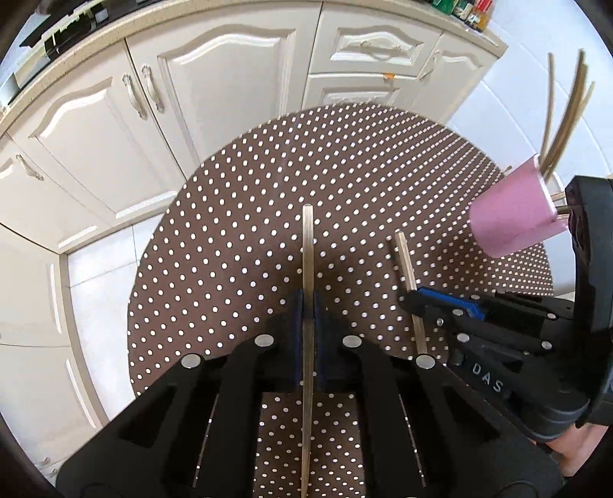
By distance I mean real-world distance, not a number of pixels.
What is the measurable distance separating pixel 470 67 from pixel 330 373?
105.1 cm

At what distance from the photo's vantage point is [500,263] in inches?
8.39

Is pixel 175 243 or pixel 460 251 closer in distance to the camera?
pixel 175 243

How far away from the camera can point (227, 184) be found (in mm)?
193

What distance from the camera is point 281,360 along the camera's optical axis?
7.2cm

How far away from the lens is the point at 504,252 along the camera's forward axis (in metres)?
0.19

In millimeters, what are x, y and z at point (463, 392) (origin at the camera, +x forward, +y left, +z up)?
(47, -46, -46)

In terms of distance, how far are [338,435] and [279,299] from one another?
125 mm

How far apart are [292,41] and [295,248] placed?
19.13 inches

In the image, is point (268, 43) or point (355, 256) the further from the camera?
point (268, 43)

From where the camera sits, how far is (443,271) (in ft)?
0.64

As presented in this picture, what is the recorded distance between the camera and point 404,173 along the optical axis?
224 millimetres

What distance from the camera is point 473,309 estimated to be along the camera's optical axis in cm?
11.8

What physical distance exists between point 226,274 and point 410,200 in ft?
0.59

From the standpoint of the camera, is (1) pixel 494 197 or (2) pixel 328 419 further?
(1) pixel 494 197

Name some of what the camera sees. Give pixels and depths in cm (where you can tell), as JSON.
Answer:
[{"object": "pink cup", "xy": [513, 215]}, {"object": "brown dotted tablecloth", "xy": [238, 230], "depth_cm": 18.1}, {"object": "pale wooden chopstick", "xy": [307, 253], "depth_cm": 17.7}]

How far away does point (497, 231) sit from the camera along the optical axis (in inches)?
7.22

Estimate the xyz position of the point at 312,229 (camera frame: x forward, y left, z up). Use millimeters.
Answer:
(185, -3, 6)
